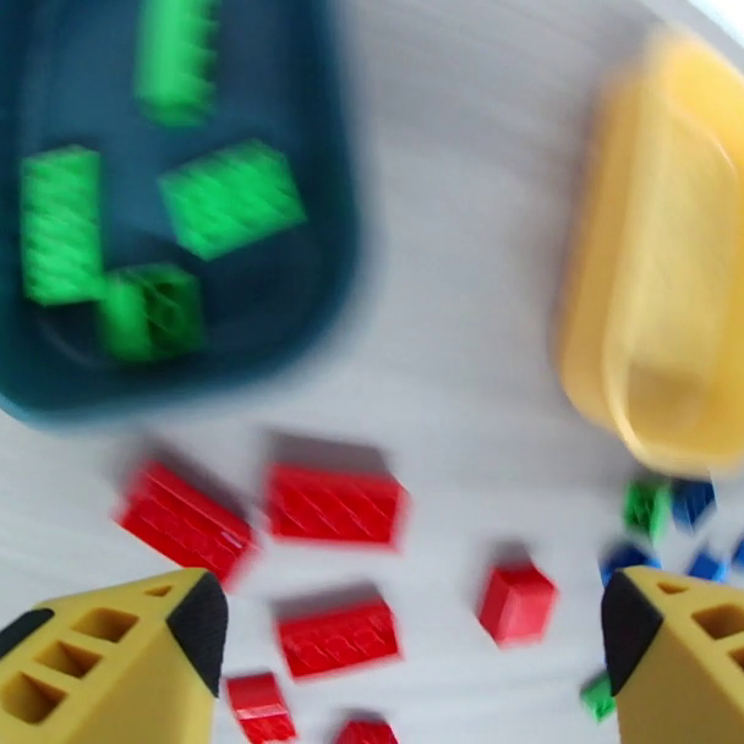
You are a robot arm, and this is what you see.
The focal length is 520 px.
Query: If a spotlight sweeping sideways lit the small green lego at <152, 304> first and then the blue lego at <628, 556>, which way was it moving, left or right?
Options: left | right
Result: right
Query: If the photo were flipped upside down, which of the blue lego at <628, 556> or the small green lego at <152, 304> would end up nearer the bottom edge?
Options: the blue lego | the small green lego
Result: the small green lego
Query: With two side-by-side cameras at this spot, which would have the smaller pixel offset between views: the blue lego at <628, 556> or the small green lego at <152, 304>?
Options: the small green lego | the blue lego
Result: the blue lego
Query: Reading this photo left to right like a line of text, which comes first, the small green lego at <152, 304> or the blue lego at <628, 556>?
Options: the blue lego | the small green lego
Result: the small green lego
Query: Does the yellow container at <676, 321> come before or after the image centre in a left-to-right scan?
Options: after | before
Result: after
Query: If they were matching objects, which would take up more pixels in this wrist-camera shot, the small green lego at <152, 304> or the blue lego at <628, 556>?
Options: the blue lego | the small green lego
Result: the small green lego
